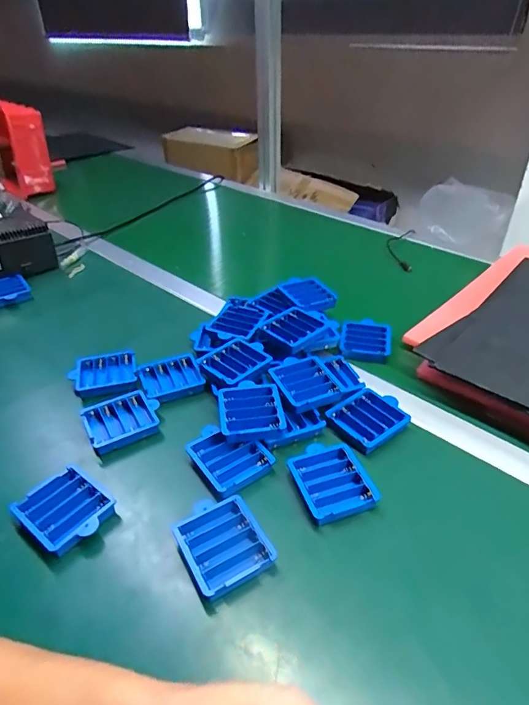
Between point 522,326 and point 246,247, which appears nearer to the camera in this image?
point 522,326

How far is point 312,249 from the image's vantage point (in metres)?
1.279

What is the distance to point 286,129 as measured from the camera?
2063mm

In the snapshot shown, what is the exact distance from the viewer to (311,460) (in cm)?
45.2

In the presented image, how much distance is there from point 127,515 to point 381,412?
0.281 metres

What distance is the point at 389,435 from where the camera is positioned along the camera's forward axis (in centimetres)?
47.9

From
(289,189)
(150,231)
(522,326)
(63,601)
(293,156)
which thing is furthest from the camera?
(293,156)

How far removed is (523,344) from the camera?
0.521 meters

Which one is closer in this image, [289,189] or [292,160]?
[289,189]

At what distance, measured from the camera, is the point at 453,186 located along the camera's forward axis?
1352 millimetres

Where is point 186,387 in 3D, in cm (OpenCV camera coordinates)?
(-9.1, 4.1, 53.8)

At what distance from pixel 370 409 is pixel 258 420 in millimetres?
131

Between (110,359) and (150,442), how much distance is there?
0.150 m

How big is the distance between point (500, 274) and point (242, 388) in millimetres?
462

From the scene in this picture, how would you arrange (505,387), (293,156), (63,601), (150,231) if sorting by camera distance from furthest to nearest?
(293,156) → (150,231) → (505,387) → (63,601)

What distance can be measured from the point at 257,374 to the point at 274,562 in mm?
226

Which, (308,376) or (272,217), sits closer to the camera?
(308,376)

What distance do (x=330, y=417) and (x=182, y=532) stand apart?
194mm

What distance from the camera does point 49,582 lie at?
0.374 metres

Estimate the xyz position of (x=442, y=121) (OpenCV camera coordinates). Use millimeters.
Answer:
(724, -939, 1873)

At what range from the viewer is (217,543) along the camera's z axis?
1.265 ft

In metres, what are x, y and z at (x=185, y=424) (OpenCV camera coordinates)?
(-0.088, 0.080, 0.508)

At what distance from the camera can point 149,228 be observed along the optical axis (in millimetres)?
1153
